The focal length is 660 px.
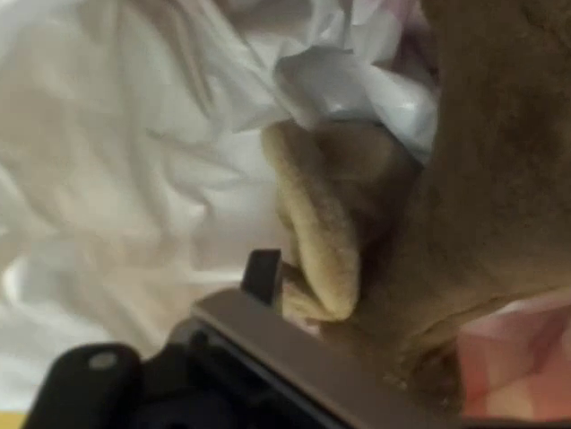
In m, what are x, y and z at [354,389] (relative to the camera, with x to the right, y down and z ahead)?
(0.010, 0.024, 0.093)

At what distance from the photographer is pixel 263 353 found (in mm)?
107

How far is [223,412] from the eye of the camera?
11.3 centimetres

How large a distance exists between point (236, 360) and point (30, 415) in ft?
0.101

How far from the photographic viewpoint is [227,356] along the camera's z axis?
111 millimetres

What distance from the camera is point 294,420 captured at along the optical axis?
9.1 centimetres

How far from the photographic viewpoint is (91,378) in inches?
4.07

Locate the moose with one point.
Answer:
(521, 141)

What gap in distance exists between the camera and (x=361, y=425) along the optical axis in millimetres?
85

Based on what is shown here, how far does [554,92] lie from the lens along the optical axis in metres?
0.141

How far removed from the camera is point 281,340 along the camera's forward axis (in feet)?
0.354

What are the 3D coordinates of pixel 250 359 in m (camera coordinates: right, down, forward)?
(-0.005, 0.023, 0.107)
